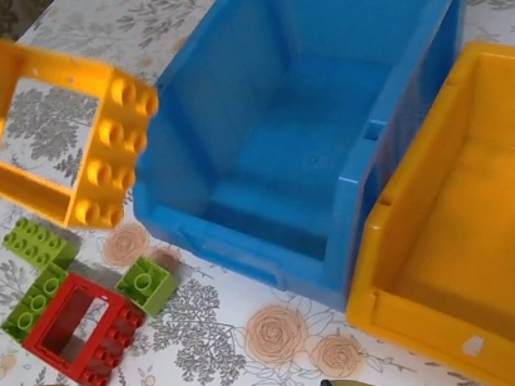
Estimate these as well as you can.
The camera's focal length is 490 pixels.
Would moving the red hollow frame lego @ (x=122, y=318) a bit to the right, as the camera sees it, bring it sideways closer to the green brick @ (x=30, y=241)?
no

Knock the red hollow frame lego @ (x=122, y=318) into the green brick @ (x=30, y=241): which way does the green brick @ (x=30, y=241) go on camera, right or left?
left

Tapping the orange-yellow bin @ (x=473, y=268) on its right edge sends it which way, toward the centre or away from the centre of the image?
toward the centre

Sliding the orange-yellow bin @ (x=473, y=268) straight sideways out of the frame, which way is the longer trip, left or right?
left

